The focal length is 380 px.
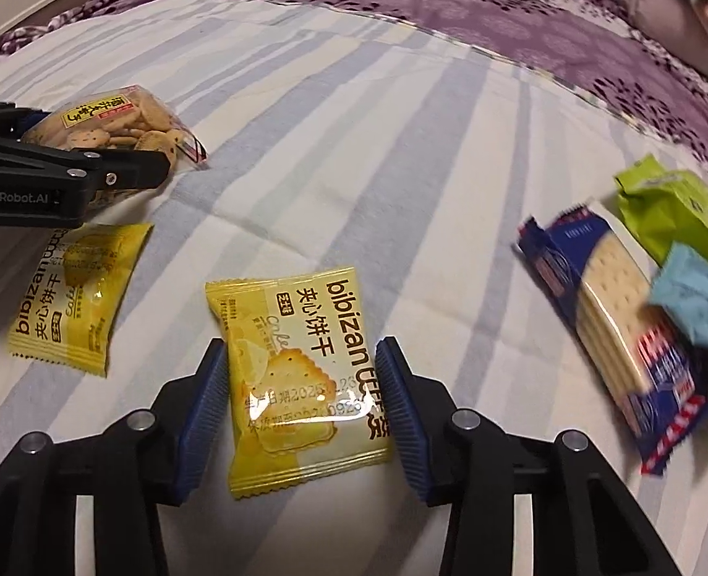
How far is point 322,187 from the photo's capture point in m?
0.177

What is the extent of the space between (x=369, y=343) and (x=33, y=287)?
0.469 feet

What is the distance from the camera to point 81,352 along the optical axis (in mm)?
118

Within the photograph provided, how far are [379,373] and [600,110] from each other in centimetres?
51.5

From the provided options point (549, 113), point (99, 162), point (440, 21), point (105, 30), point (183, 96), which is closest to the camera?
point (99, 162)

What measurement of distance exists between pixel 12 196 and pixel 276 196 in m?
0.117

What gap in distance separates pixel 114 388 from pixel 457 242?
15.3 cm

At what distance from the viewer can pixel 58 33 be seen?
347mm

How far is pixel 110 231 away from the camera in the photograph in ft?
0.484

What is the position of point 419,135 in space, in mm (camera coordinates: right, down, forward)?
(40, -88, 209)

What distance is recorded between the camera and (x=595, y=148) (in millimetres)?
234

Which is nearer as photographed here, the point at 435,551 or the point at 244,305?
the point at 435,551

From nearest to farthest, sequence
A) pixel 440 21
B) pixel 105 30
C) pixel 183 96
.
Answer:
pixel 183 96 → pixel 105 30 → pixel 440 21

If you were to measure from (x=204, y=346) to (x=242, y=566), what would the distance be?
0.080m

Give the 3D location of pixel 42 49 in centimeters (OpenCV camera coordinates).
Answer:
(-42.4, -32.6, 31.4)

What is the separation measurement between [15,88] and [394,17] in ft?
1.756

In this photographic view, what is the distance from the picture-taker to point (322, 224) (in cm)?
16.5

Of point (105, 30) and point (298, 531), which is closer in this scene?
point (298, 531)

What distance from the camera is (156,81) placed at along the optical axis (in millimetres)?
240

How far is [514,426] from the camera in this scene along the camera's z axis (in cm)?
12.2

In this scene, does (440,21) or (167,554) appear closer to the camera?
(167,554)

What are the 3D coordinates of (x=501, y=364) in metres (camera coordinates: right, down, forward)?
(0.056, 0.030, 0.135)

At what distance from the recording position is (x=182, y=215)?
16.2 cm
